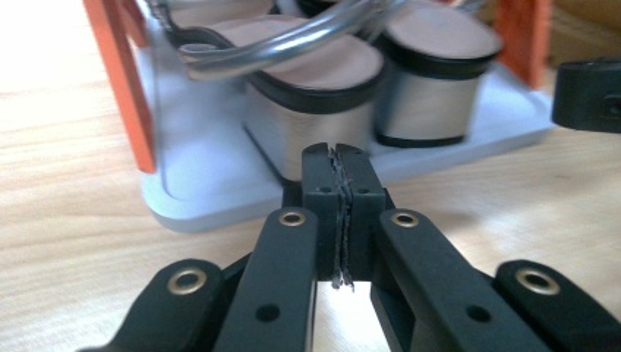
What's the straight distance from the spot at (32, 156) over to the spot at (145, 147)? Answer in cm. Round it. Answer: 7
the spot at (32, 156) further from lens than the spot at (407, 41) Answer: yep
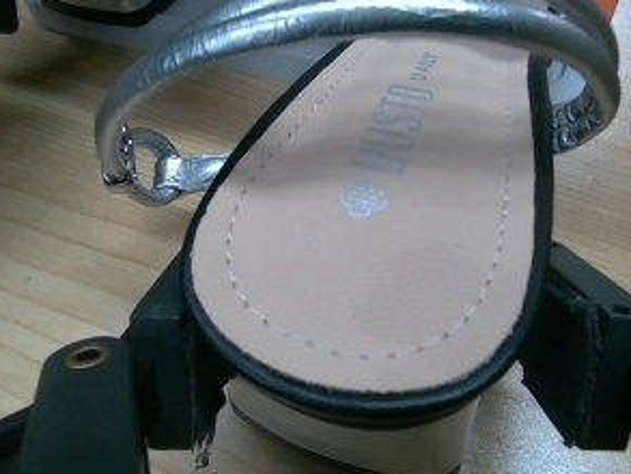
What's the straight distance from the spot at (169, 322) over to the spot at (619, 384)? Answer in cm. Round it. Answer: 6
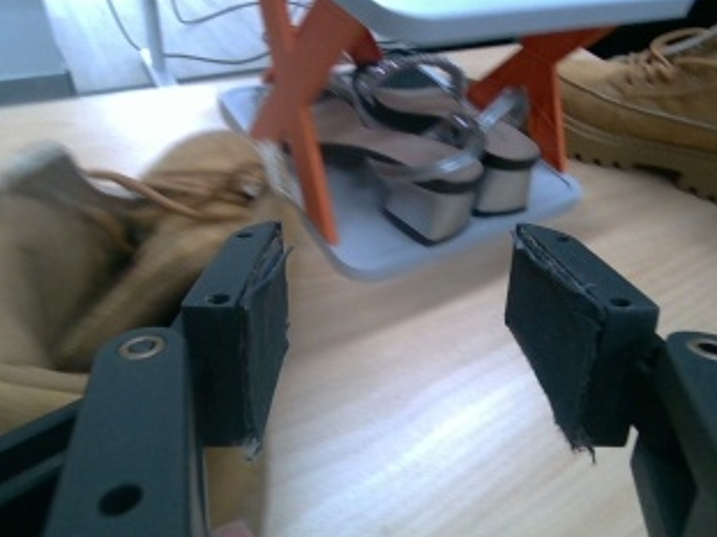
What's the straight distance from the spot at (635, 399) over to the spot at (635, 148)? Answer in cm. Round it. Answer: 45
